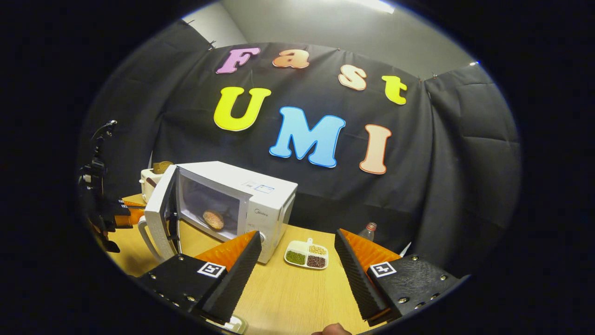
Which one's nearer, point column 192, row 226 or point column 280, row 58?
Point column 192, row 226
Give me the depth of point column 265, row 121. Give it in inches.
30 inches
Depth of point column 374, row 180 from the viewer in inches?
28 inches
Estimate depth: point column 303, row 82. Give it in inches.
29 inches
